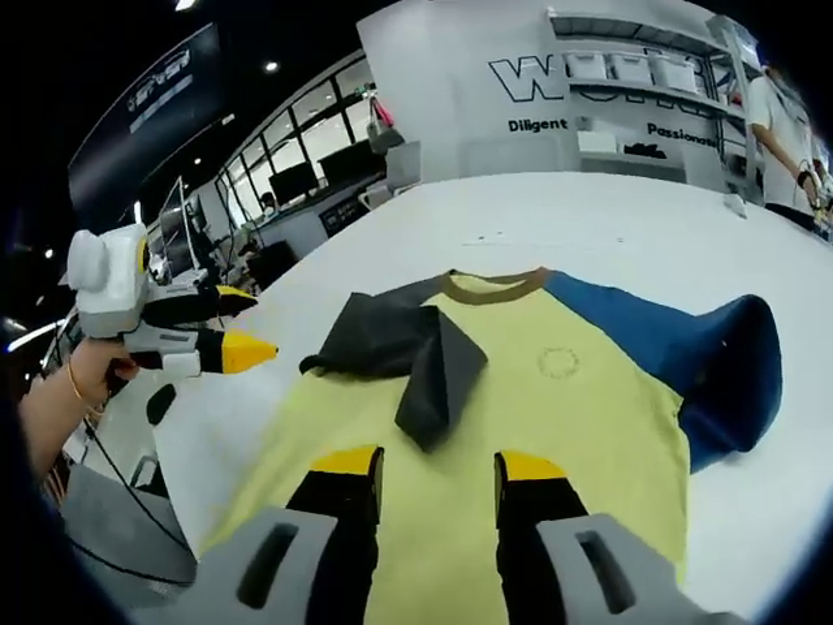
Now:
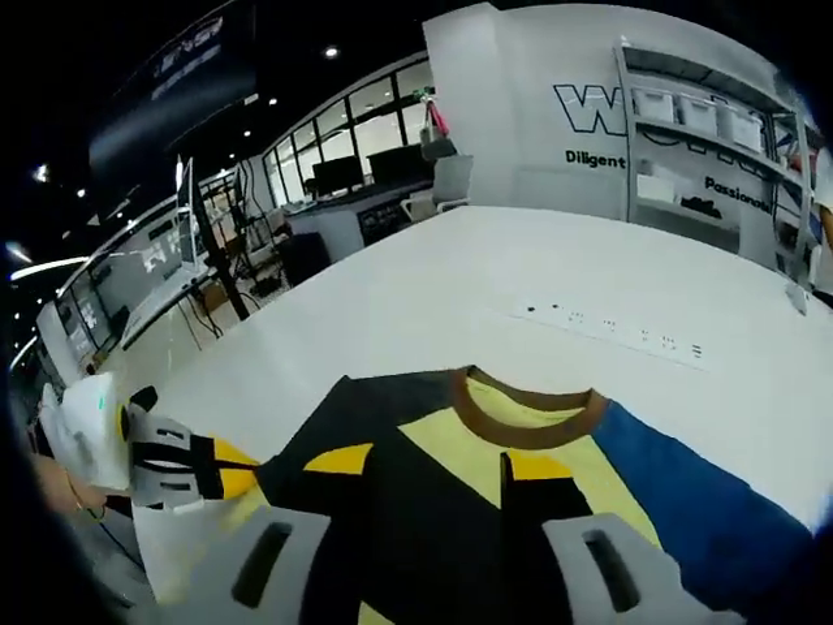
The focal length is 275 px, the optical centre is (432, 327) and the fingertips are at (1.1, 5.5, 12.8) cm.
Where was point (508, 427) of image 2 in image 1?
[483, 294]
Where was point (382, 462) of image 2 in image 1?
[390, 338]
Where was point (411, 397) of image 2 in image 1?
[412, 292]
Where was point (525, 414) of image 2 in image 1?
[495, 286]
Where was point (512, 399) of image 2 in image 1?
[484, 280]
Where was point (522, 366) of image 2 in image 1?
[488, 265]
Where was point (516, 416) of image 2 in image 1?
[488, 287]
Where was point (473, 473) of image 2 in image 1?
[462, 322]
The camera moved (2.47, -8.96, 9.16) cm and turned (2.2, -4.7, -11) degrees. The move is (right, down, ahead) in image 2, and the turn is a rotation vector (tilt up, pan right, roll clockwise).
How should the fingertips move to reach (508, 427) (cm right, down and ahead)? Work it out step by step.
Match in image 1: (483, 294)
Lens distortion: too large to triangulate
Estimated depth ~ 20.1 cm
Right of the camera ~ 5.9 cm
Down from the camera ~ 7.9 cm
From the fingertips = (right, down, depth) - fingertips = (5.9, 7.9, 20.1) - (1.1, 5.5, 12.8) = (4.8, 2.4, 7.3) cm
Would the fingertips close on that exact spot? no
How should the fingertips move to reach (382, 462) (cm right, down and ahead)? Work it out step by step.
Match in image 1: (390, 338)
Lens distortion: too large to triangulate
Estimated depth ~ 19.1 cm
Right of the camera ~ -3.9 cm
Down from the camera ~ 10.4 cm
From the fingertips = (right, down, depth) - fingertips = (-3.9, 10.4, 19.1) - (1.1, 5.5, 12.8) = (-5.0, 4.9, 6.3) cm
Would the fingertips close on that exact spot? no
